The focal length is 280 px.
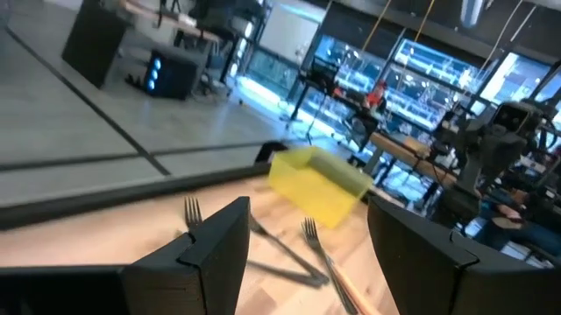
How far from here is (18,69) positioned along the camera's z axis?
7.740 feet

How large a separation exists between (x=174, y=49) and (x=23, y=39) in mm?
1509

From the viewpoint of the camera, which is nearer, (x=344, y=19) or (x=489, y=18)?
(x=489, y=18)

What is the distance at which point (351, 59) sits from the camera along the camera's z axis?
473.2 centimetres

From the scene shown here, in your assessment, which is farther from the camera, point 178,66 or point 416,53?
point 416,53

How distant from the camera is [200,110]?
3381 millimetres

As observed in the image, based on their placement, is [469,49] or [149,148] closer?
[149,148]

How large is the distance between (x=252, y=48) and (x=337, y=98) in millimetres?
2190

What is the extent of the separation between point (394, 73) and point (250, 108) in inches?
92.52

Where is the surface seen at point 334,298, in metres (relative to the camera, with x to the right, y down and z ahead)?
(0.069, 0.188, 0.384)

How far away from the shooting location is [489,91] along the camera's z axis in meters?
4.000

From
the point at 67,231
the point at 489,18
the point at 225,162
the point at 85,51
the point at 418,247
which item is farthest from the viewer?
the point at 489,18

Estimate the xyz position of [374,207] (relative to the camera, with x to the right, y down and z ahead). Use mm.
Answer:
(32, 17, 100)

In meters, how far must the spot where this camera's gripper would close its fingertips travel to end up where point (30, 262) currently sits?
0.291

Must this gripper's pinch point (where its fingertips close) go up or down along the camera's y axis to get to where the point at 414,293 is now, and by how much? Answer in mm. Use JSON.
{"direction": "down", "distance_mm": 17}

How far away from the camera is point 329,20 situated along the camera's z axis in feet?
16.063

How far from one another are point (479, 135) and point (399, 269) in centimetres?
52.0

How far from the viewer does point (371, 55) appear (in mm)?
4630

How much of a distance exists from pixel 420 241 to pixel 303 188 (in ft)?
1.595

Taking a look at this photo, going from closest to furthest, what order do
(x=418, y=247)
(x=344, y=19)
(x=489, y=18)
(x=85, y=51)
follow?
(x=418, y=247)
(x=85, y=51)
(x=489, y=18)
(x=344, y=19)

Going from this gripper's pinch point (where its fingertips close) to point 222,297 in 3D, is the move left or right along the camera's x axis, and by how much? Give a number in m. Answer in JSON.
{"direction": "left", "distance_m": 0.026}

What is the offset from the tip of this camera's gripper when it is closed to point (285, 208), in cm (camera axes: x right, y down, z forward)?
(-0.6, 7.3, 43.1)

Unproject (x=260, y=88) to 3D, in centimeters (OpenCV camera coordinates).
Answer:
(-42.6, -134.6, 534.3)

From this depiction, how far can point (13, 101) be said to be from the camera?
1.918 meters

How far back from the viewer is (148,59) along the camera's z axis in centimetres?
320.0

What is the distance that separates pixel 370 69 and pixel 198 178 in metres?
4.689

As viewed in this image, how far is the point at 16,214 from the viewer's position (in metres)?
0.278
